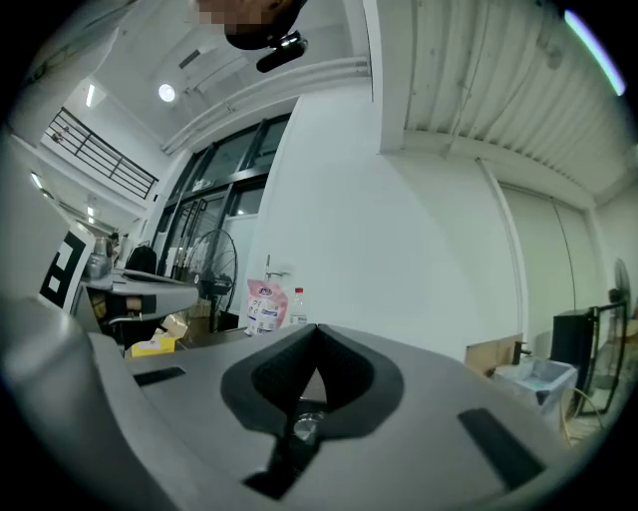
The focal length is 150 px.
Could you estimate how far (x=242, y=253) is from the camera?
1.63 metres

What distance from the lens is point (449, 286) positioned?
2.647 ft

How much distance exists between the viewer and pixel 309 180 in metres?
1.29

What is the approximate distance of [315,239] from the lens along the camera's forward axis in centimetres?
112.0

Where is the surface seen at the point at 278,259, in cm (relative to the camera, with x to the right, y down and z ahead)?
(-31.8, 6.5, 114.4)

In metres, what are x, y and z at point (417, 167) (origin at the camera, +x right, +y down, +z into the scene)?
(0.852, -0.738, 1.081)

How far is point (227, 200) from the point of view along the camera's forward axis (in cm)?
188.4

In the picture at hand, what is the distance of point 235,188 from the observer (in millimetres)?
1980

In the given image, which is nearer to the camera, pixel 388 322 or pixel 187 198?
pixel 388 322

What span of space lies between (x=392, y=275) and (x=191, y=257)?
249.3 cm

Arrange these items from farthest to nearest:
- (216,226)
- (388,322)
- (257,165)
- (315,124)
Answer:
(257,165), (216,226), (315,124), (388,322)

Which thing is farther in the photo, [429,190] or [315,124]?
[315,124]

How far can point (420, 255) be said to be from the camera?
35.82 inches

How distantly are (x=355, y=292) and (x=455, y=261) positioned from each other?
739 millimetres

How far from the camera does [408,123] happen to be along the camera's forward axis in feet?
3.31

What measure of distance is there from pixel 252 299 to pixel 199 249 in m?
1.86

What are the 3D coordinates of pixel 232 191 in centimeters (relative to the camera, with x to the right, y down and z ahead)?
(-127.3, -88.7, 194.7)

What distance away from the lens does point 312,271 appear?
1059mm

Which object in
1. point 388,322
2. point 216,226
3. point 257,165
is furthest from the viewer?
point 257,165

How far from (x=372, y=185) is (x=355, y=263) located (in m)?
0.66

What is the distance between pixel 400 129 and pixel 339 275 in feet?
4.13

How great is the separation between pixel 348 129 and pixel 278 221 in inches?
50.61

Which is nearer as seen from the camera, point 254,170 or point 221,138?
point 254,170
